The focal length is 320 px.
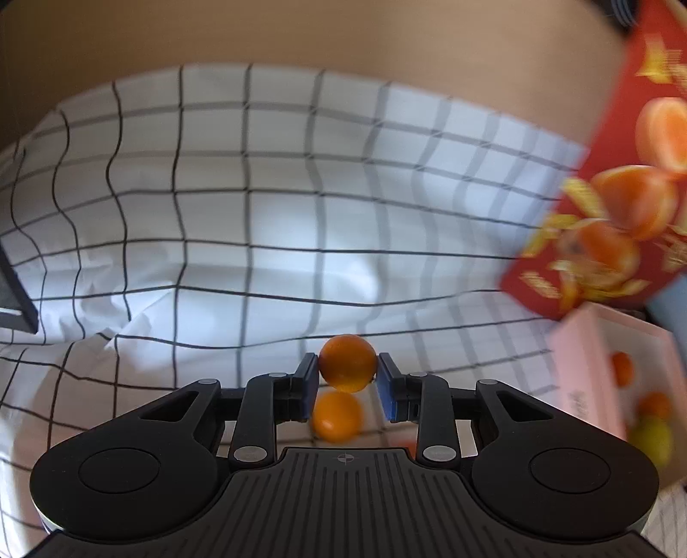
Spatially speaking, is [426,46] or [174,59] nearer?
[174,59]

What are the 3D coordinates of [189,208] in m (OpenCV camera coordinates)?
(-0.099, -0.048, 0.186)

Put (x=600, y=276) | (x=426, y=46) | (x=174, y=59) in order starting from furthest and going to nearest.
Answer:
(x=600, y=276)
(x=426, y=46)
(x=174, y=59)

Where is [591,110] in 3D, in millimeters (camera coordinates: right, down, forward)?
(247, -172, 214)

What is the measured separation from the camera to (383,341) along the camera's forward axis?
0.26 metres

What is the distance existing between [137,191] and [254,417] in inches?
6.90

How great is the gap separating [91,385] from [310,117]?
245 mm

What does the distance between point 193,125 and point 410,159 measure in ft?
0.56

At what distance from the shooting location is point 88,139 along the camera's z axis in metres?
0.16

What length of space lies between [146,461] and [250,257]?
0.17m

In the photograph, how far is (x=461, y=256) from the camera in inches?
10.66

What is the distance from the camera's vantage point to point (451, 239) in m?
0.26

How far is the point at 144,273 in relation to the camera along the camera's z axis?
0.19m

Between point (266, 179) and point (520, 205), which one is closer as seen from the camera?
point (266, 179)

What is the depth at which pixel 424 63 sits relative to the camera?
0.18m

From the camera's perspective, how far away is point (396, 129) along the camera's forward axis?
22.2cm

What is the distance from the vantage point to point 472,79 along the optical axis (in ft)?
0.64

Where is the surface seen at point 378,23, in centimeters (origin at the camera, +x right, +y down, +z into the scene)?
(2.3, -17.0, 16.0)

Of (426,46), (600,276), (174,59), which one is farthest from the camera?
(600,276)

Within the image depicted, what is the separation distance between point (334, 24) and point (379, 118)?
0.08 meters

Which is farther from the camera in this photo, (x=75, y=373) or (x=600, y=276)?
(x=600, y=276)

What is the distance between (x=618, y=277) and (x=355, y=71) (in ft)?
0.99

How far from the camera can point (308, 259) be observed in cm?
21.4
